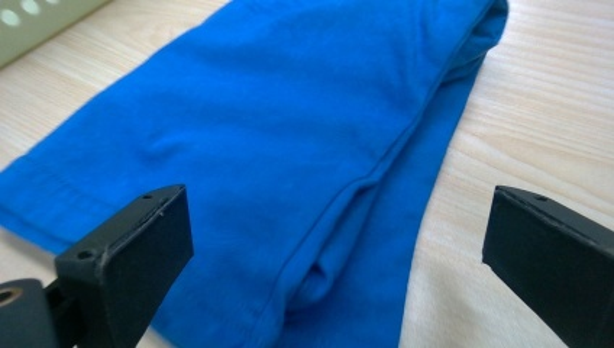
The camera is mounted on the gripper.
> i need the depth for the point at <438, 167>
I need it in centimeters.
Approximately 13.8 cm.
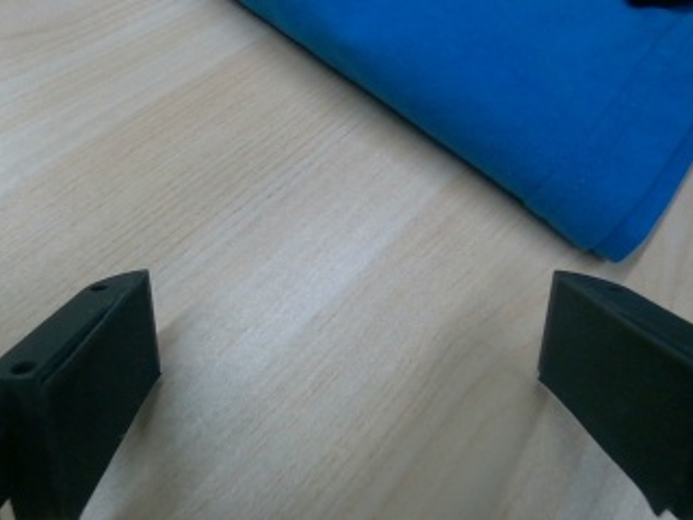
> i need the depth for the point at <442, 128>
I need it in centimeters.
Approximately 13.4 cm.
